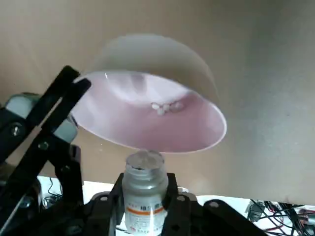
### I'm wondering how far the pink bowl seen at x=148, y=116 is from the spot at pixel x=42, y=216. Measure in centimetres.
approx. 13 centimetres

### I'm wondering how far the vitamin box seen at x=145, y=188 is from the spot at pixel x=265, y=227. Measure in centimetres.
approx. 64 centimetres

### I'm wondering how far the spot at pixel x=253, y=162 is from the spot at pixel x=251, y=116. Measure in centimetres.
approx. 14 centimetres

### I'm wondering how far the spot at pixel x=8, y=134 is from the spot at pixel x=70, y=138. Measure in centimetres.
approx. 3 centimetres

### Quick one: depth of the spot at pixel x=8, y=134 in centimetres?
approx. 10 centimetres

